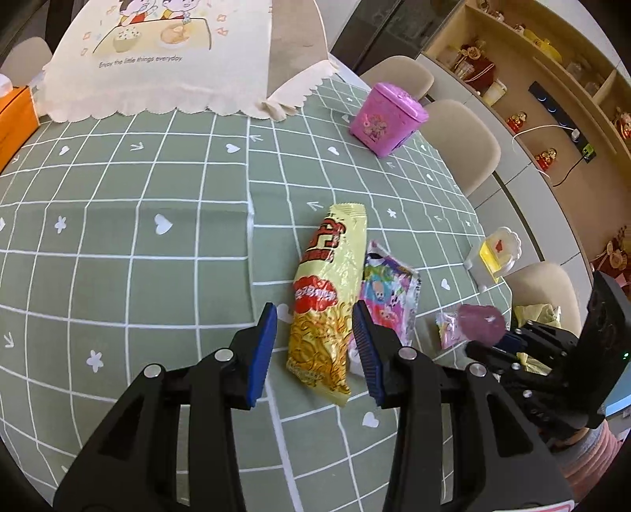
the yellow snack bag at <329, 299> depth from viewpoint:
15.1 cm
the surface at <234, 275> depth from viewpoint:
16.1 cm
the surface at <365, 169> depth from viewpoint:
29.1 cm
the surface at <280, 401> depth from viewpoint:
13.3 cm
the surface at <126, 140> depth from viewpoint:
16.7 cm
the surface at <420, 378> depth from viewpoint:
6.2 cm
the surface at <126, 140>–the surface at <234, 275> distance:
18.3 cm
